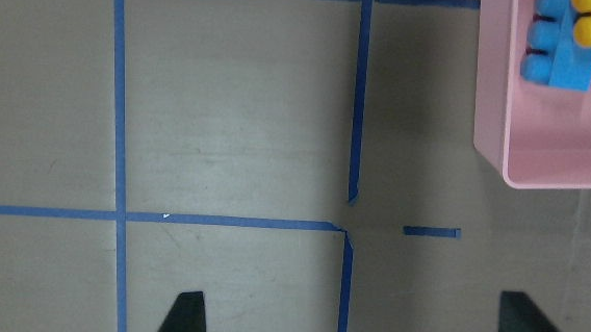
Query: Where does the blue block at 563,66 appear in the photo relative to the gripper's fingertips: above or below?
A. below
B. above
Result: B
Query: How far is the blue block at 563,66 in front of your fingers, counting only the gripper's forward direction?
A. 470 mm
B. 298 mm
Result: B
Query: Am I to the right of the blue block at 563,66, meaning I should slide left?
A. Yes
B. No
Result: B
